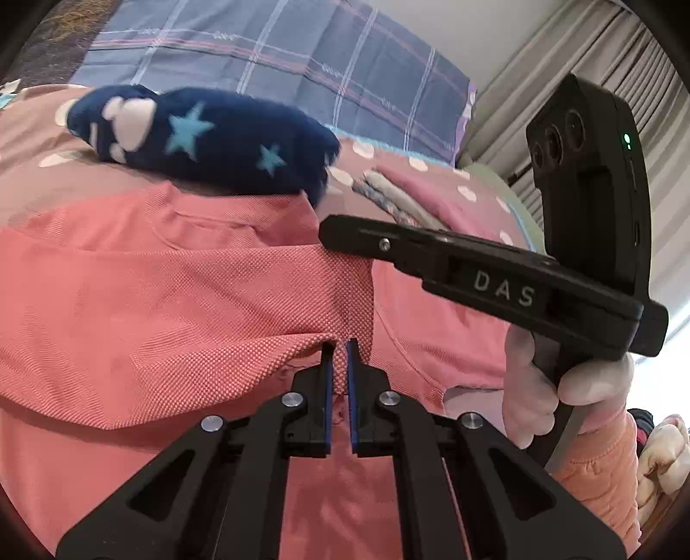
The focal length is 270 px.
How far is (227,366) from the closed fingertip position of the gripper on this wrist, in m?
0.058

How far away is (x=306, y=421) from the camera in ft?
0.227

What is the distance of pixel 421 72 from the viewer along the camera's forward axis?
0.764 m

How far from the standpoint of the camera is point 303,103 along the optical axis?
0.635 metres

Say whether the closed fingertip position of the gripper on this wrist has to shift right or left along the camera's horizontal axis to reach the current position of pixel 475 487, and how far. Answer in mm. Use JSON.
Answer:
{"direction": "right", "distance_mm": 32}

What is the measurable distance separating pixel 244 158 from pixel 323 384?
19.9cm

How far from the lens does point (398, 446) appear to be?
0.198 feet

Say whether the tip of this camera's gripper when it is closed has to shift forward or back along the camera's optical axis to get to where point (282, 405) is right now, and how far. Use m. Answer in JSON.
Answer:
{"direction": "back", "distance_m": 0.059}

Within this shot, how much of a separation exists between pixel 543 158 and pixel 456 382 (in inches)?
9.06

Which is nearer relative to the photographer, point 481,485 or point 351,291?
point 481,485

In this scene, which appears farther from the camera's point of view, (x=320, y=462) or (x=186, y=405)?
(x=320, y=462)

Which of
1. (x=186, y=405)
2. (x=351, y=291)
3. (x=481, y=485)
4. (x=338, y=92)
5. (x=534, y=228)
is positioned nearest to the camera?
(x=481, y=485)

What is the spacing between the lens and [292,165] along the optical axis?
21.0cm

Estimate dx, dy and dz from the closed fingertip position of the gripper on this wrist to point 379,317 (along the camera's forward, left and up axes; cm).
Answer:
(11.8, -3.5, 0.0)

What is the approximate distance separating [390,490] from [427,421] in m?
0.147

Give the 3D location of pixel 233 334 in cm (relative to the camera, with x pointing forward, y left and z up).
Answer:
(13.8, 6.1, -3.0)

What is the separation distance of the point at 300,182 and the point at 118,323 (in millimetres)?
182

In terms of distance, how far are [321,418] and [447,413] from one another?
8.12 inches

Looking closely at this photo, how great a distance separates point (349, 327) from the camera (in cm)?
13.0

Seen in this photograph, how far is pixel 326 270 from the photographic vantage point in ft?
0.451

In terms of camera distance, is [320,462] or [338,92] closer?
[320,462]

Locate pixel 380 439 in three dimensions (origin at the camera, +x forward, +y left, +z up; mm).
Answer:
(63, -11, -44)

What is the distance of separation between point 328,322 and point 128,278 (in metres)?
0.142

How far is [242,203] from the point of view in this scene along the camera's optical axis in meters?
0.213

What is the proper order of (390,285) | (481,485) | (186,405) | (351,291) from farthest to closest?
(390,285)
(351,291)
(186,405)
(481,485)

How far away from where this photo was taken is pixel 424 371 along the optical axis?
9.19 inches

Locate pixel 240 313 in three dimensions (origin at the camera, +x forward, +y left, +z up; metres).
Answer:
(0.139, 0.057, -0.019)
